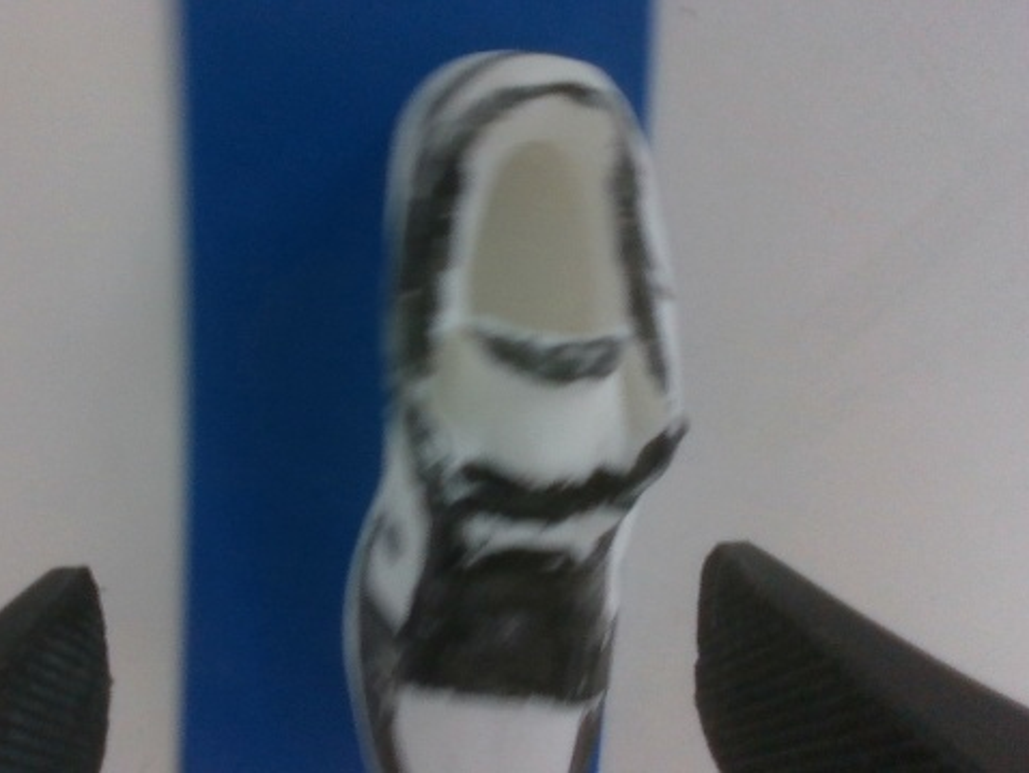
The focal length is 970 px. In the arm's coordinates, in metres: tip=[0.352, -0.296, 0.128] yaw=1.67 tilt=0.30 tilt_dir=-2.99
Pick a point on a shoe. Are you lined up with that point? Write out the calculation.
Shoe: at (524, 448)
Going straight down, the gripper lands at: (404, 561)
Offset right in the image ≈ 0.019 m
Offset up in the image ≈ 0.018 m
Image right, in the arm's axes = (cos(yaw), sin(yaw)) = (cos(1.67), sin(1.67)) = (-0.099, 0.995)
Image up, in the arm's axes = (-sin(yaw), cos(yaw)) = (-0.995, -0.099)
Move = offset right · image right + offset up · image up = 0.019 · (-0.099, 0.995) + 0.018 · (-0.995, -0.099) = (-0.020, 0.017) m
Goal = tip + move = (0.352, -0.296) + (-0.020, 0.017) = (0.332, -0.279) m
Distance to move = √((-0.020)² + 0.017²) = 0.026 m
Lined up (within 0.02 m)? 0.026 ≥ 0.02, so no
